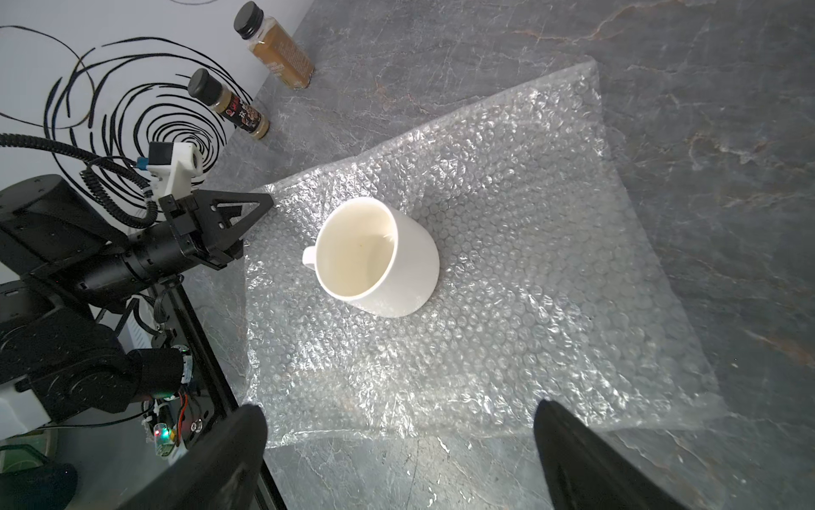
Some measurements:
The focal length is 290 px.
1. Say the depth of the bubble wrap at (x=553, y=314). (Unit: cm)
23.2 cm
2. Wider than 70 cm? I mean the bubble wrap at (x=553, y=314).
No
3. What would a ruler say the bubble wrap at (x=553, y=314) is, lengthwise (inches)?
17.4 in
